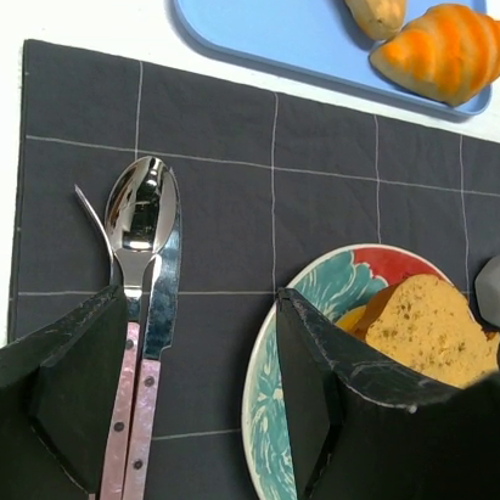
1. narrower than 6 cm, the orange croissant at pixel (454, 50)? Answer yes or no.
no
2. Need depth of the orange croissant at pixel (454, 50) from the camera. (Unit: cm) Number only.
36.5
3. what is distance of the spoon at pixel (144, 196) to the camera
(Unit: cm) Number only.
26.4
